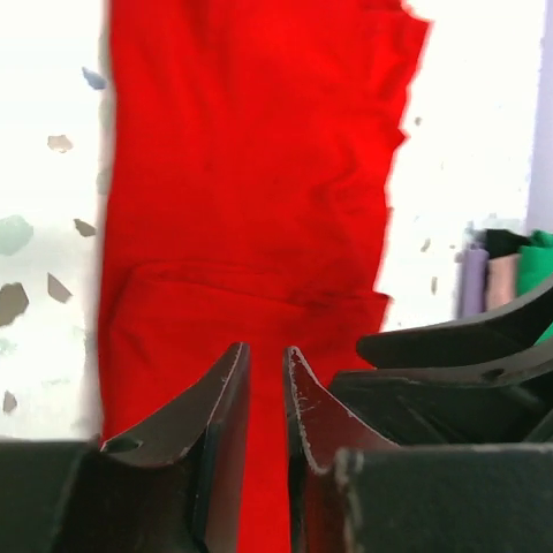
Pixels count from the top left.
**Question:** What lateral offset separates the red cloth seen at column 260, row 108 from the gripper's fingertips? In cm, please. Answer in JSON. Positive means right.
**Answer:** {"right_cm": -0.7}

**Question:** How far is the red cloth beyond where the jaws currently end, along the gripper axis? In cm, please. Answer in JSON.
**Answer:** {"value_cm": 15.3}

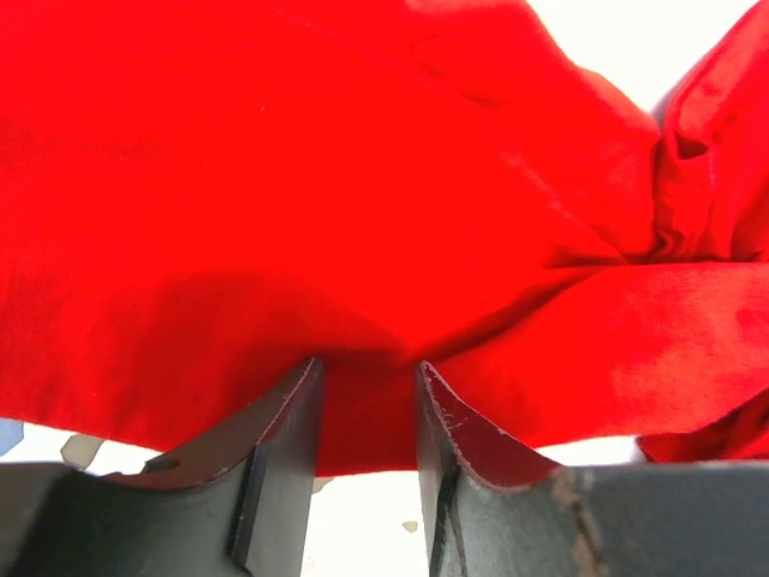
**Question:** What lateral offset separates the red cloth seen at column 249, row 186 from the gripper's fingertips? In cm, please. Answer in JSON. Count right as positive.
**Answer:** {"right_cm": -3.1}

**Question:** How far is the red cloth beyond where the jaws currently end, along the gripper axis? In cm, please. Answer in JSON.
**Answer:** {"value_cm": 2.6}

